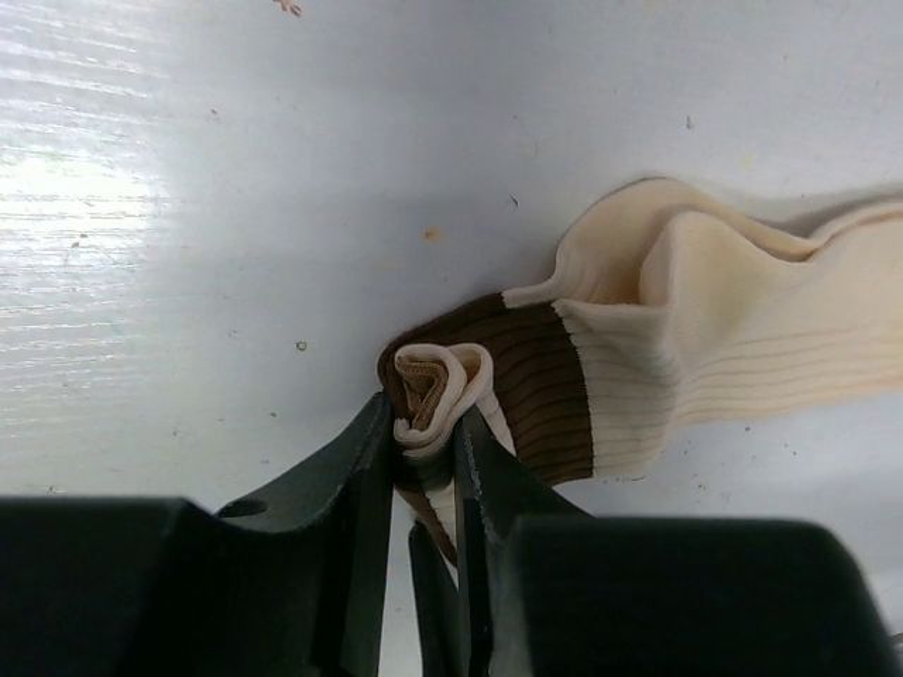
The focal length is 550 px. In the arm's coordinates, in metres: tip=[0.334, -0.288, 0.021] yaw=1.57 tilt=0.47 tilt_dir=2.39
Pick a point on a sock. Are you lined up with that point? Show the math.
Sock: pixel (682, 310)
Where the gripper would land: (427, 407)
Error right in the image ~ 0.075 m
Error up in the image ~ 0.019 m
Image right, in the arm's axes = (cos(yaw), sin(yaw)) = (cos(1.57), sin(1.57)) = (0.001, 1.000)
Image up, in the arm's axes = (-sin(yaw), cos(yaw)) = (-1.000, 0.001)
Move = error right * image right + error up * image up = 0.075 * (0.001, 1.000) + 0.019 * (-1.000, 0.001) = (-0.019, 0.075) m
Goal = tip + move = (0.334, -0.288) + (-0.019, 0.075) = (0.315, -0.213) m
Distance to move = sqrt((-0.019)**2 + 0.075**2) = 0.077 m
Lined up (within 0.02 m)? 0.077 >= 0.02, so no
